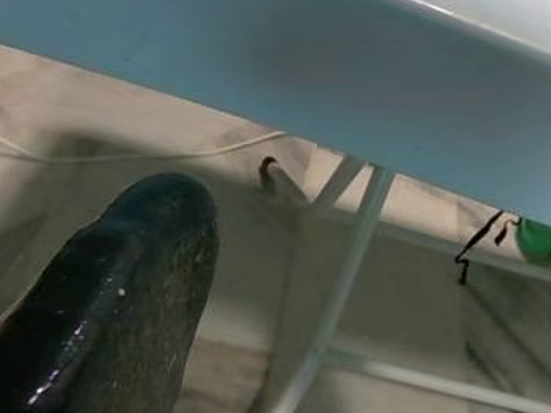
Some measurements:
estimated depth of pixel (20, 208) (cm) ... 101
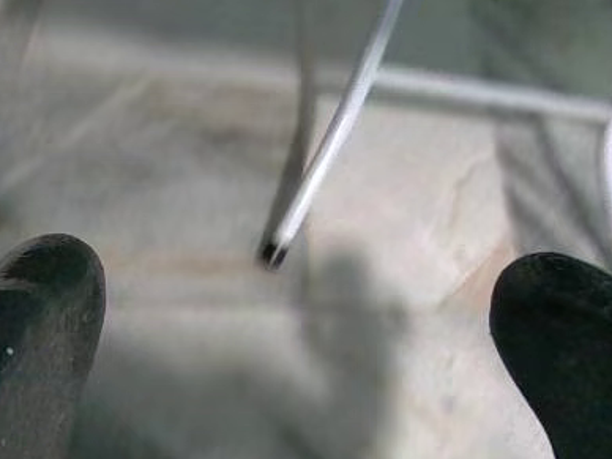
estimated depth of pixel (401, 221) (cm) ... 87
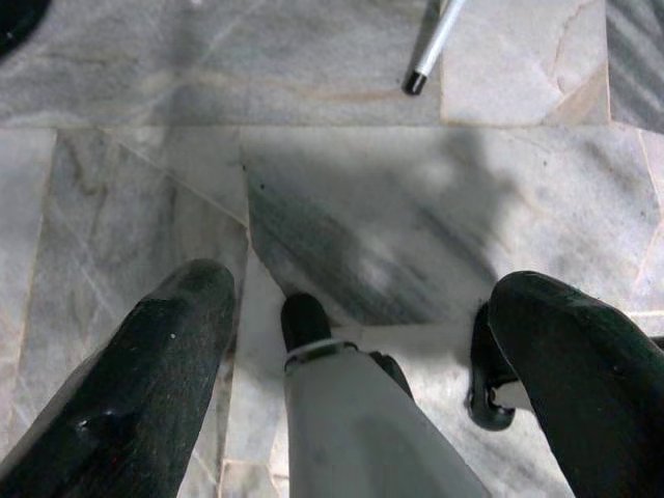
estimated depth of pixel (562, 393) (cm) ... 8
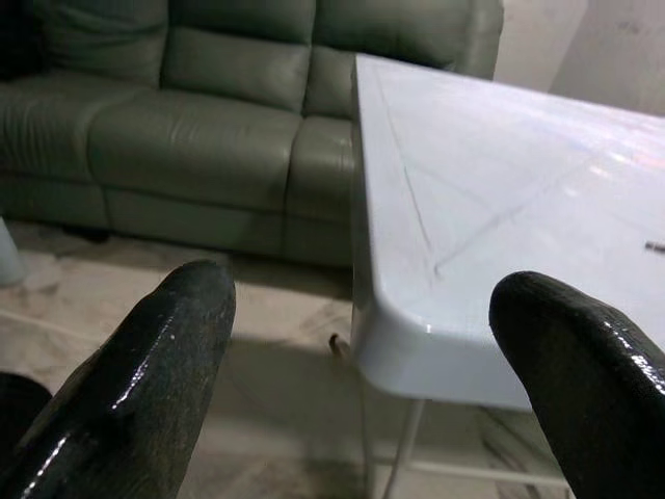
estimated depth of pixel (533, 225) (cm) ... 31
